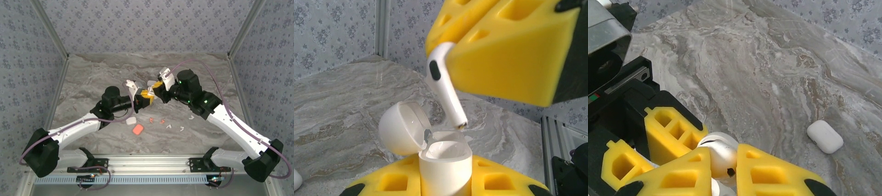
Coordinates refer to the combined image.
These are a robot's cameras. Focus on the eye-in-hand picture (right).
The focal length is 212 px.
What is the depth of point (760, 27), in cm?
62.3
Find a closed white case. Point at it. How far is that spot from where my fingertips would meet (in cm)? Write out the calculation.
Where the fingertips would meet: at (723, 156), depth ≈ 9.4 cm
Closed white case: at (824, 136), depth ≈ 37.9 cm
Forward = object depth - fingertip depth = 37.9 - 9.4 = 28.5 cm
Right of the fingertips ≈ 18.7 cm
Down from the fingertips ≈ 7.2 cm
Straight-line distance = √(forward² + right² + down²) = √(28.5² + 18.7² + 7.2²) = 34.8 cm
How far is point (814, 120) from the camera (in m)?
0.422
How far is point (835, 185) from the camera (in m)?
0.346
